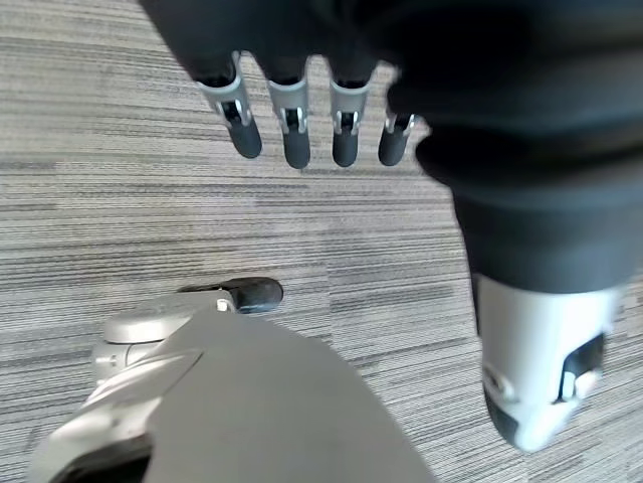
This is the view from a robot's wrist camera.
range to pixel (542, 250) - 6.7 centimetres
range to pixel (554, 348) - 8.0 centimetres
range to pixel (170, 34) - 8.0 centimetres
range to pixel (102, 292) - 49.5 centimetres
